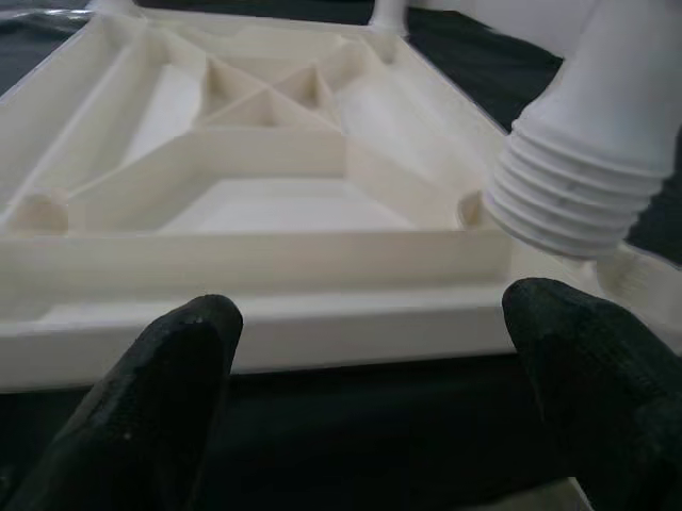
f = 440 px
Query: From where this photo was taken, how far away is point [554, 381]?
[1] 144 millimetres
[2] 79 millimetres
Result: [2] 79 millimetres
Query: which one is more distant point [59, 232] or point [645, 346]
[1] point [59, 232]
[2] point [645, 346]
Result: [1] point [59, 232]
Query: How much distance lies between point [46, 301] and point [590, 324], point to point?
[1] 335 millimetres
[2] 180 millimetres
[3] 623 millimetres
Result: [2] 180 millimetres
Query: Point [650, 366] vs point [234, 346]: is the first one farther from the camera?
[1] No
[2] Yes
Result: [1] No
